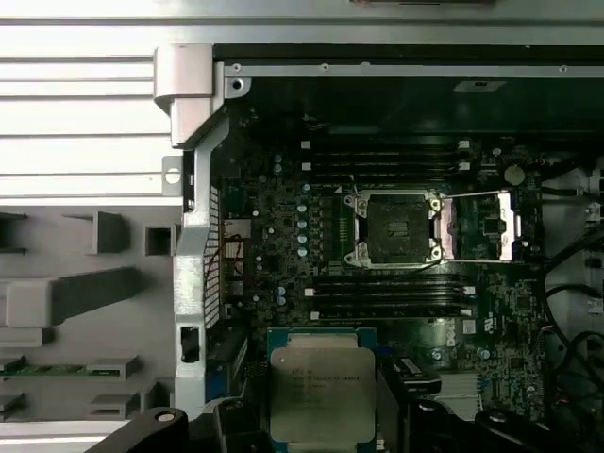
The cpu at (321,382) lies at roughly 15.0 centimetres from the camera.
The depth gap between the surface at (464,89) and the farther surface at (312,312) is 9.4 centimetres.
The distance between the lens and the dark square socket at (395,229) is 35.8 centimetres.
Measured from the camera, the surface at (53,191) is 37.6 centimetres away.
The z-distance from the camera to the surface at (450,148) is 35.7 centimetres.
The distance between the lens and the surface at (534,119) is 31.7 centimetres.
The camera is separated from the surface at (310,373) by 15.1 centimetres.
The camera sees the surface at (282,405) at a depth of 15.1 centimetres.
